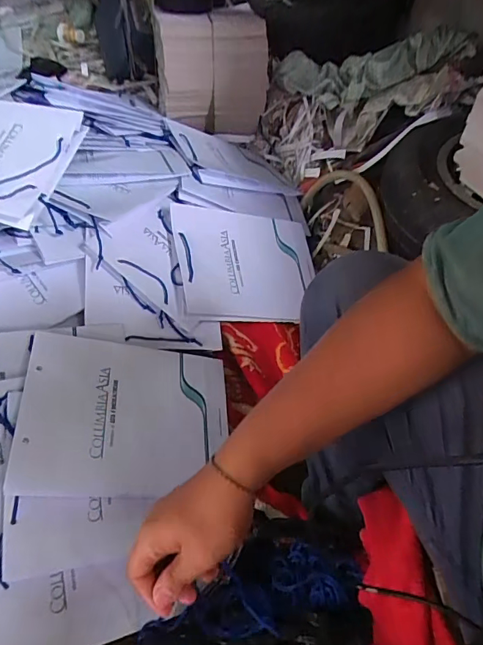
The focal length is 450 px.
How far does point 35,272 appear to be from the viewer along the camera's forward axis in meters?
0.831

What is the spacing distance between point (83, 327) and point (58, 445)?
21.8 cm

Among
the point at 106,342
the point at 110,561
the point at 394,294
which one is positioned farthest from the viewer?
the point at 106,342

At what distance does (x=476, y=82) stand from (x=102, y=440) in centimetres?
99.3

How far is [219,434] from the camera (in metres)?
0.810

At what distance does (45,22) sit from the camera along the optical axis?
5.330 feet

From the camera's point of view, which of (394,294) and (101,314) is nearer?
(394,294)

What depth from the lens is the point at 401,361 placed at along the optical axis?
0.365 metres

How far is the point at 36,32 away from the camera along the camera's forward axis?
5.037 feet

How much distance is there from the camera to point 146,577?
1.277 ft

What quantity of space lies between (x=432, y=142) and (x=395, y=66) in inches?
9.51

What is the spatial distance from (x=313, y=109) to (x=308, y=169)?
0.166 meters

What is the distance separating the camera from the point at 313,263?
1085 mm

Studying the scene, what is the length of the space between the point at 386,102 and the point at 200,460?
931 mm

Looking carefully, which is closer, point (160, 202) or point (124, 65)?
point (160, 202)

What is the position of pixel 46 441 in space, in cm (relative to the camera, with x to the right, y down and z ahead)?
(-28.7, 17.5, 66.2)

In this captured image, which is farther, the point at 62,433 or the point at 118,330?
the point at 118,330

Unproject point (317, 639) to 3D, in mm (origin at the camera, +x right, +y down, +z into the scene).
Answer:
(95, 399, 566)

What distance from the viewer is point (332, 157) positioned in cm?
115.5

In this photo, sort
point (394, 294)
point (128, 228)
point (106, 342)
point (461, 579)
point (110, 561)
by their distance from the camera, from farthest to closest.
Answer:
1. point (128, 228)
2. point (106, 342)
3. point (110, 561)
4. point (461, 579)
5. point (394, 294)

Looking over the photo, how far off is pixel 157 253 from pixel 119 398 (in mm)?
302

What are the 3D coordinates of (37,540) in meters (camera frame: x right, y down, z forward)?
(-0.279, 0.298, 0.615)

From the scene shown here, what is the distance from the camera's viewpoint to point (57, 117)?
0.831 m
